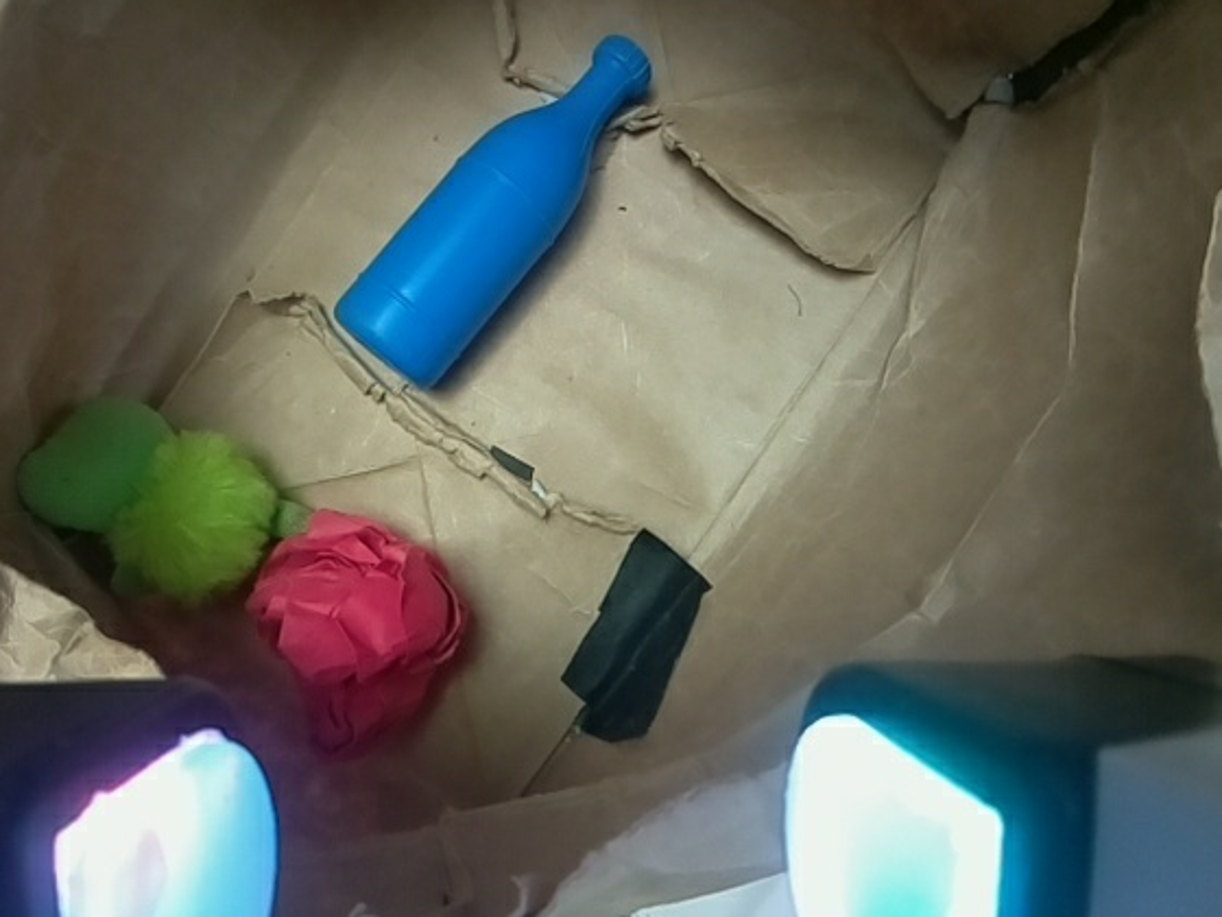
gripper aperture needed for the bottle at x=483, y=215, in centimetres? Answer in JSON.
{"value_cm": 3.3}
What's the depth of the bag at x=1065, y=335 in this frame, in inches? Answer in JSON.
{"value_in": 5.4}
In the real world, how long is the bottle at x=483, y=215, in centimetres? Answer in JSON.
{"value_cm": 11.0}
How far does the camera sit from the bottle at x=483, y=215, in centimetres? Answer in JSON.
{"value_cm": 18.4}
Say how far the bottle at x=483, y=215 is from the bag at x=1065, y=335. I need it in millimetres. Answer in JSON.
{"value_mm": 133}
